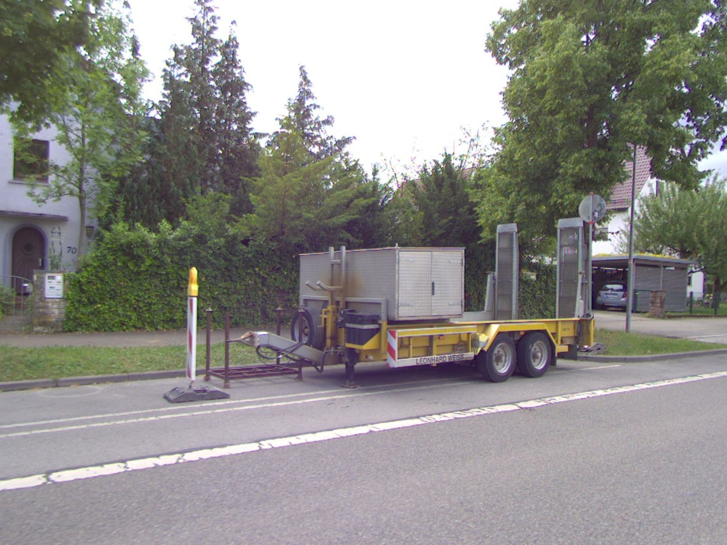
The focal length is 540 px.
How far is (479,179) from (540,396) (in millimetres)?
10931

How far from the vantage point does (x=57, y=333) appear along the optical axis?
10552 mm

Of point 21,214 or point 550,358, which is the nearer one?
point 550,358

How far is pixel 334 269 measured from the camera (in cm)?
871

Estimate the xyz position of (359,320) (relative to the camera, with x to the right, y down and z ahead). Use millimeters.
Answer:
(-76, 655, 7707)

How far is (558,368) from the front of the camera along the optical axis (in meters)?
10.2

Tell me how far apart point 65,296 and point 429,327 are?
812 cm

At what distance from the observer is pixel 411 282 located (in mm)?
7833

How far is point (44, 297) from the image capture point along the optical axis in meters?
11.0

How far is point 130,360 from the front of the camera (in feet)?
27.7

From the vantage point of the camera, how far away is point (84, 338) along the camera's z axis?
401 inches

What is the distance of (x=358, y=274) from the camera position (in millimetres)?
8097

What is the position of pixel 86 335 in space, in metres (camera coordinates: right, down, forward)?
(-5.64, 1.24, 10.49)

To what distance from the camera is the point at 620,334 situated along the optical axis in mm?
15886

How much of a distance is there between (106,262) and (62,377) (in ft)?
16.5

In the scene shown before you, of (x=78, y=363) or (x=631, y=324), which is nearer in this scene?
(x=78, y=363)

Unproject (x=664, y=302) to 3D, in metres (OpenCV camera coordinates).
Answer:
(15.41, 1.49, 29.59)

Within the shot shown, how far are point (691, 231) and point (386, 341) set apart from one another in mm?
29306

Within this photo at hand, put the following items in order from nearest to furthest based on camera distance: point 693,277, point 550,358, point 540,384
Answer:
point 540,384
point 550,358
point 693,277

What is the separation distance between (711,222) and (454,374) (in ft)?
95.7

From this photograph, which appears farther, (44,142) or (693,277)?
(693,277)

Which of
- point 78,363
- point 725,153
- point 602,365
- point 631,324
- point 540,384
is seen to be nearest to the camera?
point 78,363

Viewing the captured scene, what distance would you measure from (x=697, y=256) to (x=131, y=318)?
29.8 meters
